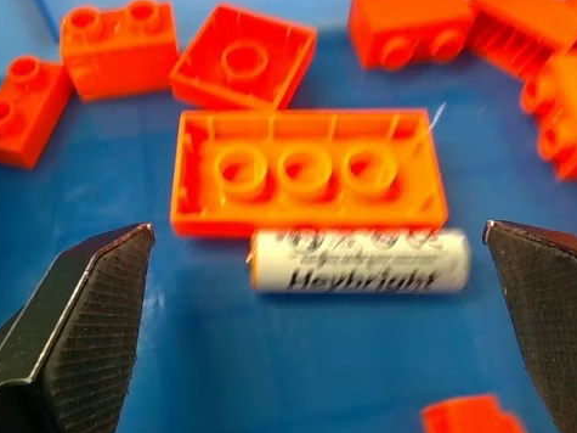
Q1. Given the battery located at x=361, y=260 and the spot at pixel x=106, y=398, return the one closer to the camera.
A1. the spot at pixel x=106, y=398

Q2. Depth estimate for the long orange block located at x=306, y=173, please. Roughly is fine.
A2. It's 12 centimeters away.

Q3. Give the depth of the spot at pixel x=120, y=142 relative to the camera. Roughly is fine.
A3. Approximately 14 centimeters.

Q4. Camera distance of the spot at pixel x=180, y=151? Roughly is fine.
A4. 12 centimeters, roughly.

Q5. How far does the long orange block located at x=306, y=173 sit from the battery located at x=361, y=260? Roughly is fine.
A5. About 3 centimeters apart.

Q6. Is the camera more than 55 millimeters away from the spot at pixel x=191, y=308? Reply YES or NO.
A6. YES

